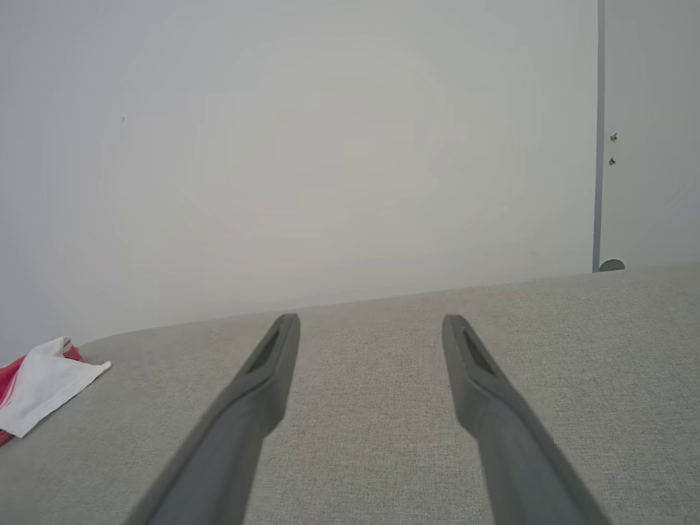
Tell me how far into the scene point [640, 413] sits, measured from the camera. about 23.6 cm
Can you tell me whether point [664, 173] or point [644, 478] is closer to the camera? point [644, 478]
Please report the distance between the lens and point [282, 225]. about 67.0 cm
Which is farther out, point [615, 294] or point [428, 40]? point [428, 40]
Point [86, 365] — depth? about 49.7 cm
